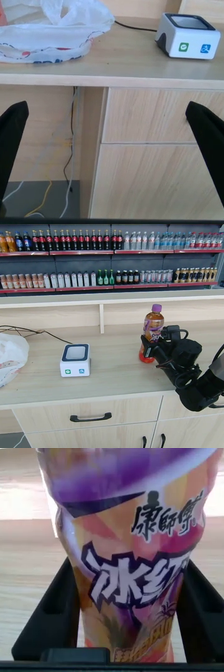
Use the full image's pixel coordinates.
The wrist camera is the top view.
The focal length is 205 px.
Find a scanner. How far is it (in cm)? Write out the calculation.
Pixel: (188, 37)
Endpoints: (156, 34), (219, 39)
Span in pixels = sqrt((219 - 156)^2 + (39 - 34)^2) = 63 px
True span ≈ 12.6 cm
Depth = focal length * true span / span in pixels = 205 * 12.6 / 63 = 41.0 cm
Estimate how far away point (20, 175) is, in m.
1.171
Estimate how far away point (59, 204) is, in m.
1.105
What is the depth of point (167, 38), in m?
0.417
